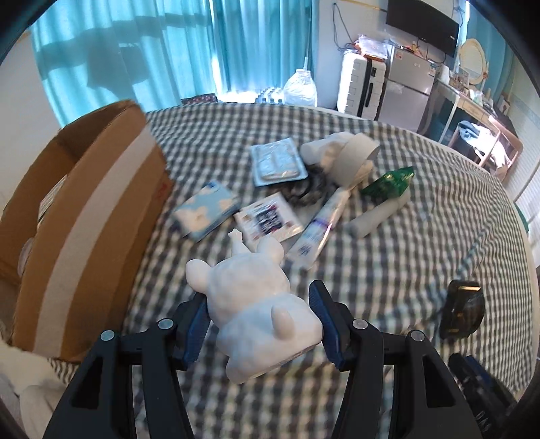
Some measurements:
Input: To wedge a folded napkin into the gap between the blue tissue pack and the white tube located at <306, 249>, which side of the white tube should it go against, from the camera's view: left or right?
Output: Left.
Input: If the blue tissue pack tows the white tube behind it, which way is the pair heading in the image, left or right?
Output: Left.
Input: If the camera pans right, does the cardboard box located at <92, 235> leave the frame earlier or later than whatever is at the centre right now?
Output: Earlier.
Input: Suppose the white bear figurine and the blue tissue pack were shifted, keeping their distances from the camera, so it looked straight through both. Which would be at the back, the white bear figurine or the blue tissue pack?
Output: The blue tissue pack.
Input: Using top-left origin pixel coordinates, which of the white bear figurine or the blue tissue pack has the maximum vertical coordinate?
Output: The white bear figurine.
